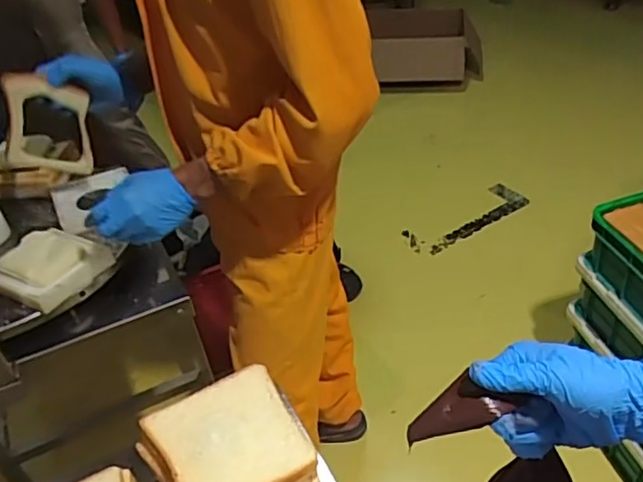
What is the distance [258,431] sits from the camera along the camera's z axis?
0.570m

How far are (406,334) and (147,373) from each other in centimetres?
89.3

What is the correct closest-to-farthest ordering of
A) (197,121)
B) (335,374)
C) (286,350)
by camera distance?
(197,121), (286,350), (335,374)

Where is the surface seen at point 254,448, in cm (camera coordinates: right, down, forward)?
(-5.9, 18.9, 55.5)

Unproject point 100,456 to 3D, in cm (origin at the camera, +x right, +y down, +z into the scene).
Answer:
(-51.8, 51.4, 149.3)

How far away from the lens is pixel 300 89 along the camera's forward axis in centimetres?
73.3

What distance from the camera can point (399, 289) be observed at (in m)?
2.072

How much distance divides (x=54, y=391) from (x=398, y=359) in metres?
1.054

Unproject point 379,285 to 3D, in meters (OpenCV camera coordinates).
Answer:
(0.197, 0.152, 2.028)

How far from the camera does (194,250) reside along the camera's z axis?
66.26 inches

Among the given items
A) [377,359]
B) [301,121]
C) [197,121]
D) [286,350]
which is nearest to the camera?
[301,121]

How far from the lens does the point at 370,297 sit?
2.030 meters

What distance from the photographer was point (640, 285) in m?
1.140

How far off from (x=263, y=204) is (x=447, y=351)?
4.624 feet

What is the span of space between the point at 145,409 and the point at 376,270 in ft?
2.826

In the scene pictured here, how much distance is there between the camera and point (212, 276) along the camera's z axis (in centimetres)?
171.1

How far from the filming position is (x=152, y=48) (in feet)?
2.977

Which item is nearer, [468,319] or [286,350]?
[286,350]

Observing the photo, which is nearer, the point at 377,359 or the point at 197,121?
the point at 197,121

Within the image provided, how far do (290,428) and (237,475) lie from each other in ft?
0.208

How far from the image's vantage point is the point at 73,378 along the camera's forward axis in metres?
1.420

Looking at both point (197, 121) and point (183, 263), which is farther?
point (183, 263)

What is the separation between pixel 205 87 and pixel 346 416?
3.128 feet
